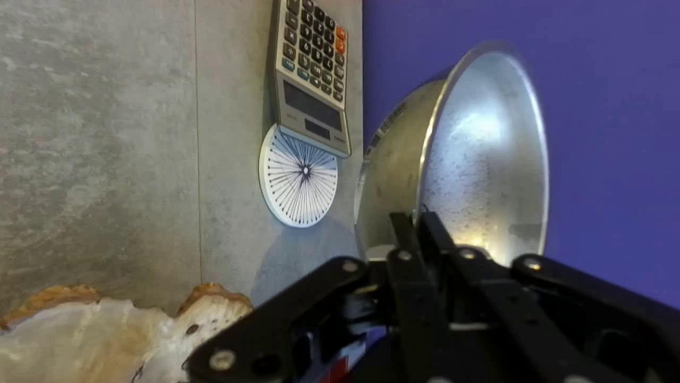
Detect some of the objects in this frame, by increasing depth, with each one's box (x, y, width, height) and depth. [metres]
1. white shell: [0, 295, 251, 88]; 0.190 m
2. white shell: [259, 124, 79, 104]; 0.349 m
3. calculator: [269, 0, 82, 157]; 0.352 m

